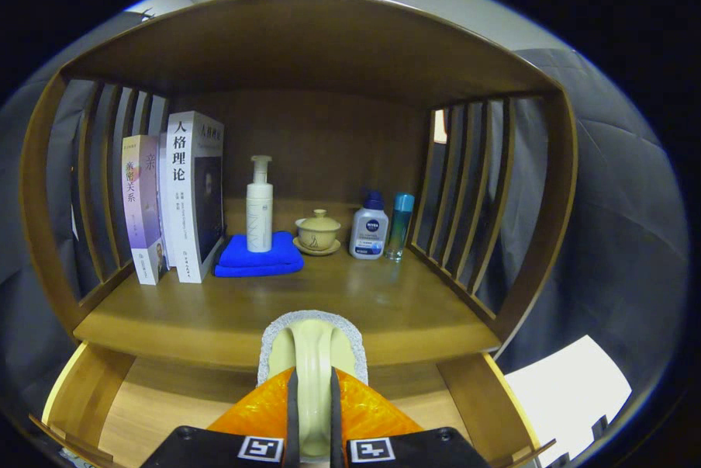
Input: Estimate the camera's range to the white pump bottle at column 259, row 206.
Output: Around 0.373 m
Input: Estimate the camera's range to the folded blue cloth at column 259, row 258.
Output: Around 0.366 m
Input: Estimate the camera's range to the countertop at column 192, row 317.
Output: Around 0.260 m
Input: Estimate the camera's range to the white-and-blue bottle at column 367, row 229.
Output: Around 0.420 m
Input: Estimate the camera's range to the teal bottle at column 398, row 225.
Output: Around 0.431 m
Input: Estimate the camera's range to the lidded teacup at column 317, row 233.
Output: Around 0.415 m
